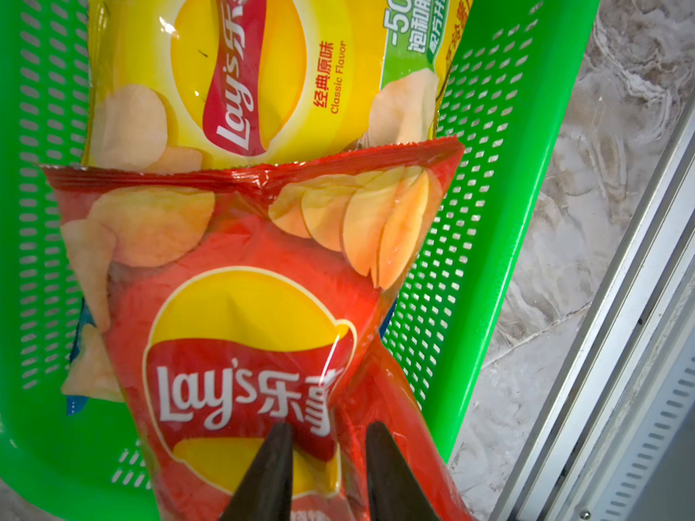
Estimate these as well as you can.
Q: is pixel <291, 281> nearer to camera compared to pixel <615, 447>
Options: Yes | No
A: Yes
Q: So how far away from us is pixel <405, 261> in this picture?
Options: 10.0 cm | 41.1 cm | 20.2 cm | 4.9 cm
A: 10.0 cm
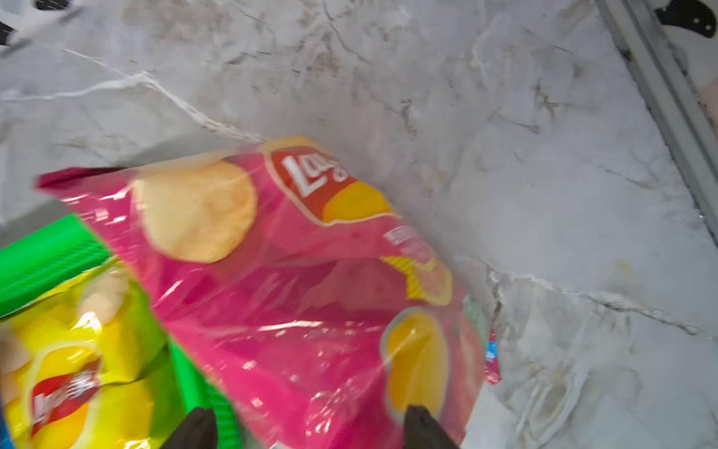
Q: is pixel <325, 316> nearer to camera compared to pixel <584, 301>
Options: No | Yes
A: Yes
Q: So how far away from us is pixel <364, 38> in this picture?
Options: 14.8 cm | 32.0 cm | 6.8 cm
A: 32.0 cm
